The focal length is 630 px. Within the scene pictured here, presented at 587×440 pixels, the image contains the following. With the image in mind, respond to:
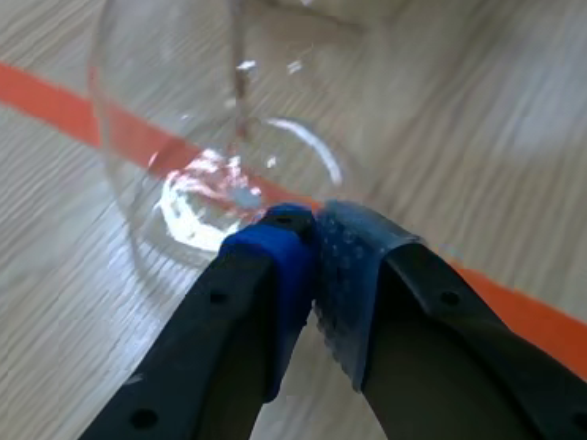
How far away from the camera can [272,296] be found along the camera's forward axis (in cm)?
10.6

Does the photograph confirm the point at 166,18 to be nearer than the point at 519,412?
No

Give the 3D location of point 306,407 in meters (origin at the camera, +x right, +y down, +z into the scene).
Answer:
(0.004, 0.056, 0.187)

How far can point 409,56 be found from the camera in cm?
28.6

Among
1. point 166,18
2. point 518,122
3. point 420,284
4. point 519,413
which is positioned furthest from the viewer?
point 518,122

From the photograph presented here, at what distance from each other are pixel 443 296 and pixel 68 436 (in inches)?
5.30

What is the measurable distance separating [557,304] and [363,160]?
0.09 metres

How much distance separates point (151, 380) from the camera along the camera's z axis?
74mm

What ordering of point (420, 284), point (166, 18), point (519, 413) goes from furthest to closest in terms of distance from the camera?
point (166, 18) > point (420, 284) > point (519, 413)

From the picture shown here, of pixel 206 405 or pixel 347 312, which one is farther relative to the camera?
pixel 347 312

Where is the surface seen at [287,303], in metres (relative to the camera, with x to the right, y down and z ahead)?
(-0.001, 0.015, 0.113)

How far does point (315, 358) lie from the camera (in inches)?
7.72

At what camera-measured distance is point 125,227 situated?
22.6 cm

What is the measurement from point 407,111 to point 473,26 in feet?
0.24

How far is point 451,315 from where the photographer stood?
88 mm

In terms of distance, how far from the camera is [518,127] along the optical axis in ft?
0.85

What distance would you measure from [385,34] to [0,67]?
17.9cm

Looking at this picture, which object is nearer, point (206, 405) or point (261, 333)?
point (206, 405)

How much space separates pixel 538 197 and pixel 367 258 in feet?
0.51

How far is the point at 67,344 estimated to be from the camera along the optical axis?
198 mm

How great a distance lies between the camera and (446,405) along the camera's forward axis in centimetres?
8.7

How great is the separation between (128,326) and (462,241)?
0.12 metres

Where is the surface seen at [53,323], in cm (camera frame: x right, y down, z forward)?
(-7.9, 3.4, 20.3)
